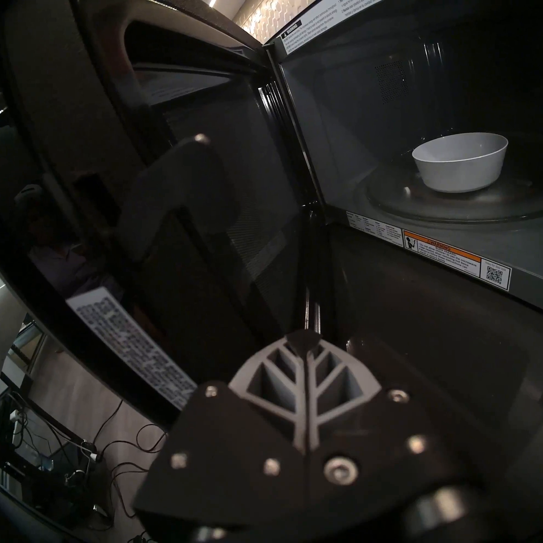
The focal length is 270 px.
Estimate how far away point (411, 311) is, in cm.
27.4
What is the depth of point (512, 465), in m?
0.136
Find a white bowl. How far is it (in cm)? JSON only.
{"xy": [458, 162], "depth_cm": 27.9}
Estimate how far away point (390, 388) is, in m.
0.076
